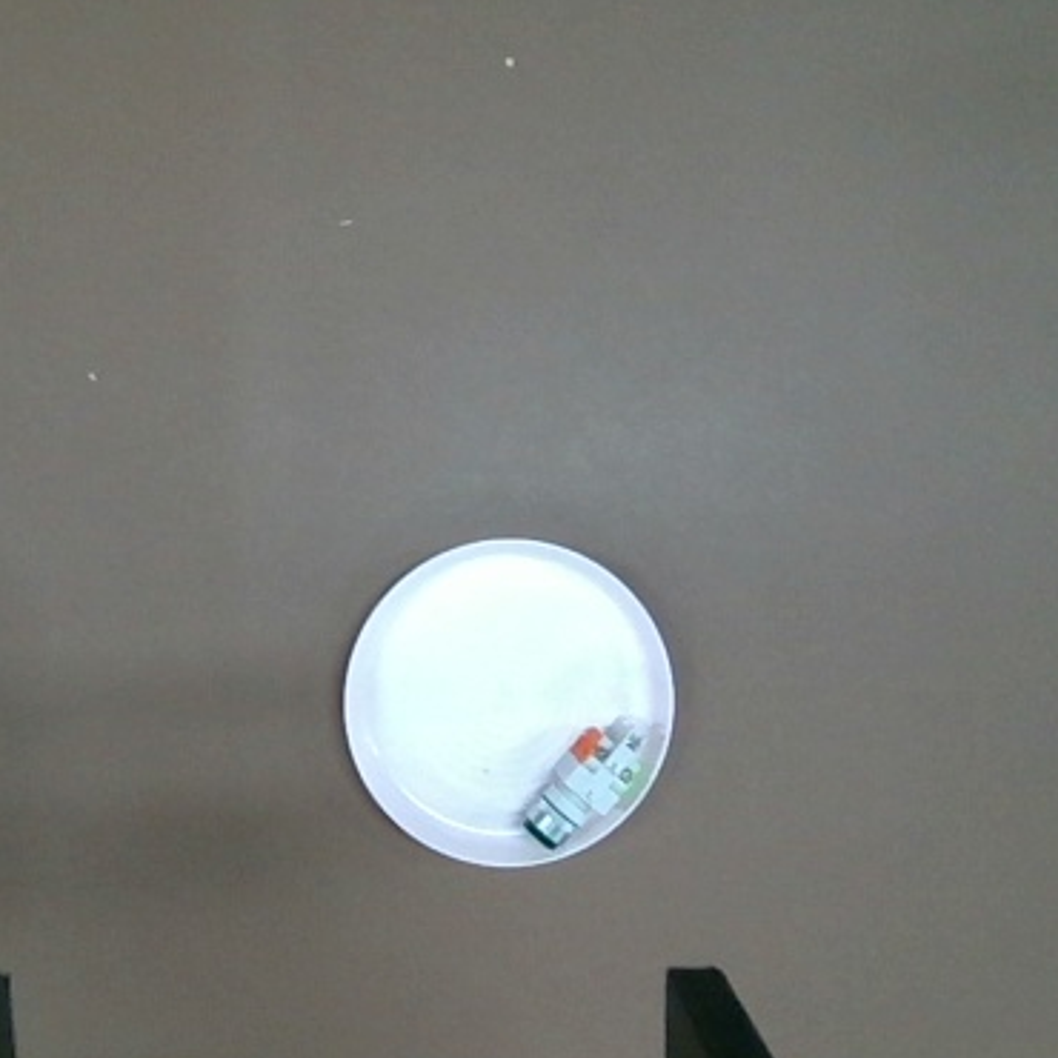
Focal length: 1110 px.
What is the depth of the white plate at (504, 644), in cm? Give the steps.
Actual size ≈ 18.6 cm
Opposite edges: (344, 703), (673, 703)
Size in the image = 673 − 344 = 329 px
Depth = focal length × actual size / size in the image = 1110 × 18.6 / 329 = 62.8 cm
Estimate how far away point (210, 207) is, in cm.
62.2
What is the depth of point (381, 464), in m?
0.630
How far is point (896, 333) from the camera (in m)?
0.631
